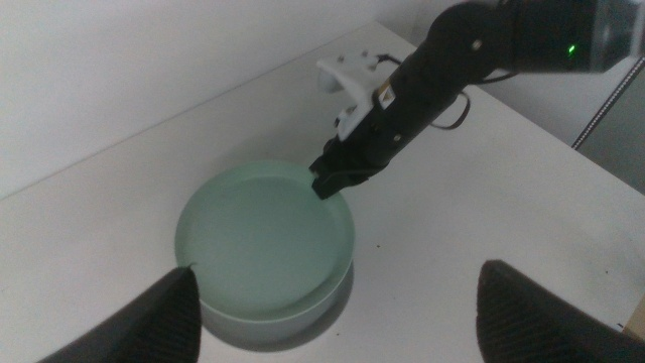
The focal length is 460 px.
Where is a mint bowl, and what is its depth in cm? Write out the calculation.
Pixel: (264, 237)
Opposite edges: (233, 168), (304, 330)
Size in the image = sqrt((304 - 233)^2 + (330 - 168)^2) = 177 px
Real size: about 20.0 cm
Depth = focal length * real size / size in the image = 460 * 20.0 / 177 = 52.0 cm
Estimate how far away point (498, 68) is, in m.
0.33
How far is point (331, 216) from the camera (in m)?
0.52
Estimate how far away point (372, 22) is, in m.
0.88
